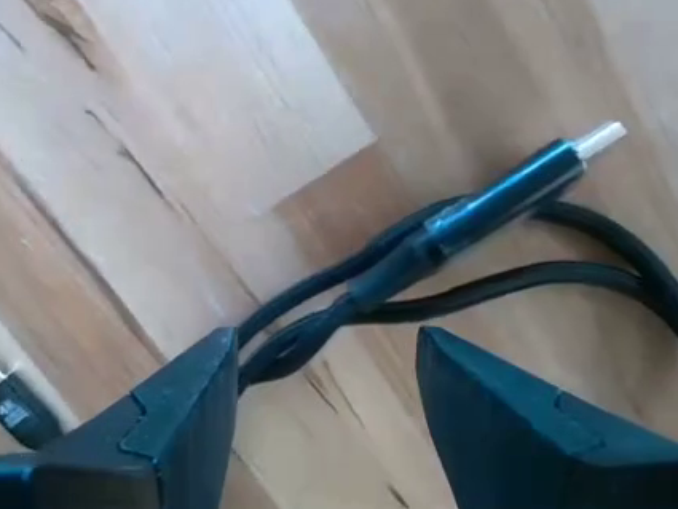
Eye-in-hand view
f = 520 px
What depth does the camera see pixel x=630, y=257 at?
approximately 13.2 cm
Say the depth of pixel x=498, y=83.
approximately 12.5 cm
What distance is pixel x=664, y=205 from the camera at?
approximately 13.0 cm
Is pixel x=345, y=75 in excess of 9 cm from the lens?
yes
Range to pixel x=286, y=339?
approximately 14.5 cm
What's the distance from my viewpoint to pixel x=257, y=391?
approximately 16.0 cm
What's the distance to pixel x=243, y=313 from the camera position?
approximately 15.2 cm
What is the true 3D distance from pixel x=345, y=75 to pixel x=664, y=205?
approximately 8.2 cm
